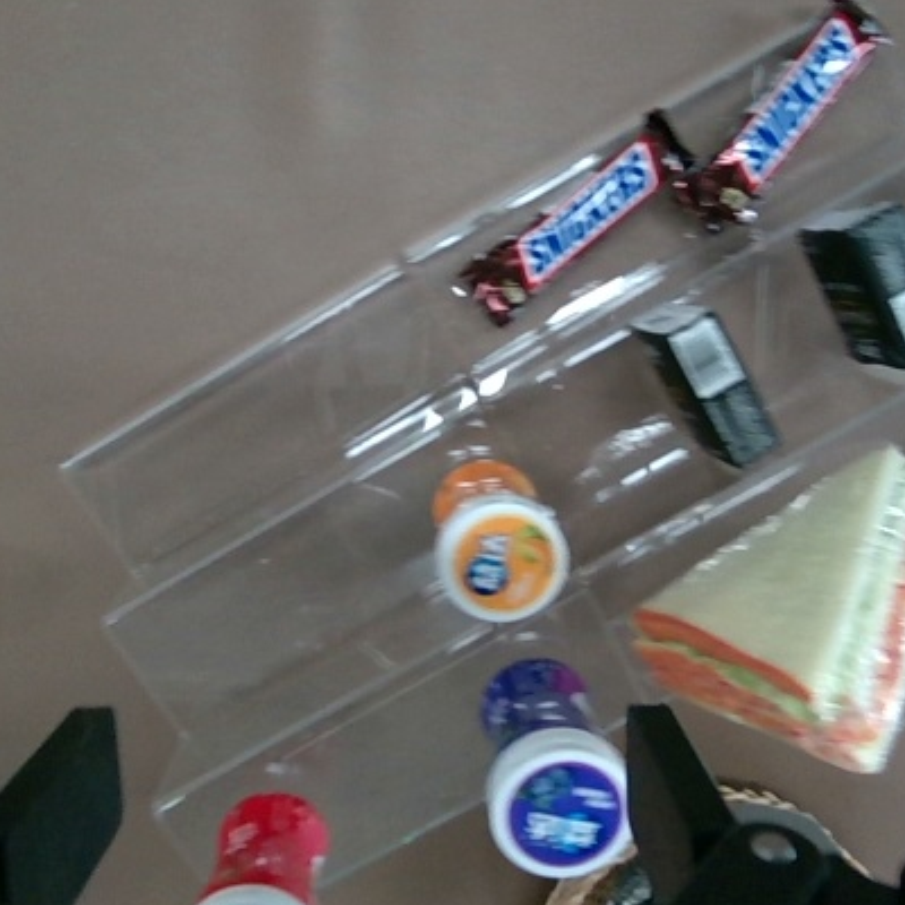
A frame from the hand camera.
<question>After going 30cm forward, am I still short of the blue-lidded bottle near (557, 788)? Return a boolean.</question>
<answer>False</answer>
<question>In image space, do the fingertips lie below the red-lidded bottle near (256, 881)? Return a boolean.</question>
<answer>False</answer>
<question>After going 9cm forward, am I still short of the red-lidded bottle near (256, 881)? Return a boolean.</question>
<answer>True</answer>
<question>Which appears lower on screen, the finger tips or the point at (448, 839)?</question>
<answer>The point at (448, 839)</answer>
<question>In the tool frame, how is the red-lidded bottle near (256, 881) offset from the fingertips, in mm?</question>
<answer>64mm to the left, 160mm down and 178mm forward</answer>
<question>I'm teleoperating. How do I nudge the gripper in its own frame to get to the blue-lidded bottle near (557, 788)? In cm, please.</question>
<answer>5.5cm to the right, 10.7cm down and 15.7cm forward</answer>
